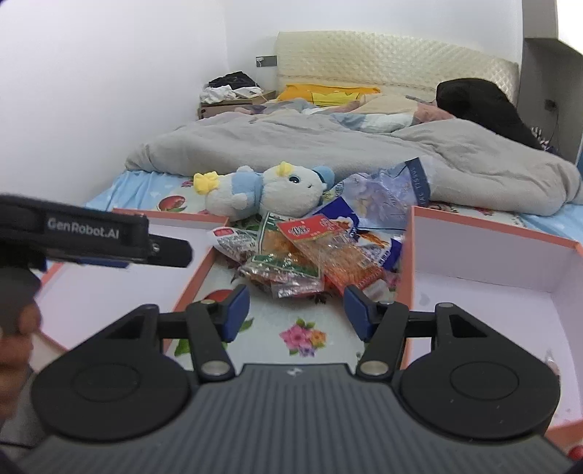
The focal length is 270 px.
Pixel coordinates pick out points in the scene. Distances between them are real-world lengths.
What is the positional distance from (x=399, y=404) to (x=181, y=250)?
155 millimetres

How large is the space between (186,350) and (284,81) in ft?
6.427

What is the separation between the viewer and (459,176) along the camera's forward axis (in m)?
0.562

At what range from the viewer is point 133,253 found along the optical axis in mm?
112

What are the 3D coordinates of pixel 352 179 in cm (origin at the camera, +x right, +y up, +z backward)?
(10.9, 8.7, -50.1)

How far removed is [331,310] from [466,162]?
62.2 centimetres

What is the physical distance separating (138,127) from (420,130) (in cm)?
136.3

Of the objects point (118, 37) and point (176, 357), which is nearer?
point (176, 357)

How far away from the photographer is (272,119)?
0.866m

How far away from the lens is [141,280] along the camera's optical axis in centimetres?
39.6

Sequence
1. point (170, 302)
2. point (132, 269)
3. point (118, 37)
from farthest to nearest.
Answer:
1. point (118, 37)
2. point (132, 269)
3. point (170, 302)

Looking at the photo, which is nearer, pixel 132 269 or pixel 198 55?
pixel 132 269

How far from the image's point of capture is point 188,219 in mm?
513

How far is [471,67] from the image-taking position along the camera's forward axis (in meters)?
1.345

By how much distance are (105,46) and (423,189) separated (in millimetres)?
1450

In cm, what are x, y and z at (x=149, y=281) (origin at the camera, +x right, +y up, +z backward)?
(-24.1, -9.2, -39.6)

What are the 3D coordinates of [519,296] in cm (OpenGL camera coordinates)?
(38.4, -12.1, -33.4)

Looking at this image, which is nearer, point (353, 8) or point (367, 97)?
point (367, 97)

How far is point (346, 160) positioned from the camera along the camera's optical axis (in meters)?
0.595

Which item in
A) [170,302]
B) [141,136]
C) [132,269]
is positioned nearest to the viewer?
[170,302]

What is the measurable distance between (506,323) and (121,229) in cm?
46.9

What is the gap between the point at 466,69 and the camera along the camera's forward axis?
1366 mm

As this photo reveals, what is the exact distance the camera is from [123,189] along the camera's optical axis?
68.4cm
